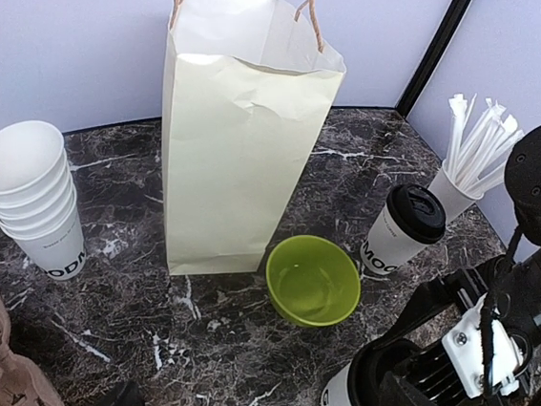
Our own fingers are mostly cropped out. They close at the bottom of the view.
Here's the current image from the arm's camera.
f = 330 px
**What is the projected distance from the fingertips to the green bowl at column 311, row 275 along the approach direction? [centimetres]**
28cm more.

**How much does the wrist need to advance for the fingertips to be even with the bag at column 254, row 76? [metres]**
Roughly 0.15m.

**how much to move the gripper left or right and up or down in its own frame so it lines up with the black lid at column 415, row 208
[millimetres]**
Go 188mm to the right and 38mm down.

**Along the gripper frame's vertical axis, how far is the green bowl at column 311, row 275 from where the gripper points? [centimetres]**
You'd move 13cm down.

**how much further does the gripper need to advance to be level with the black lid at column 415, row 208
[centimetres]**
27cm more.

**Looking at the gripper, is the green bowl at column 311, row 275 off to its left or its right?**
The answer is right.

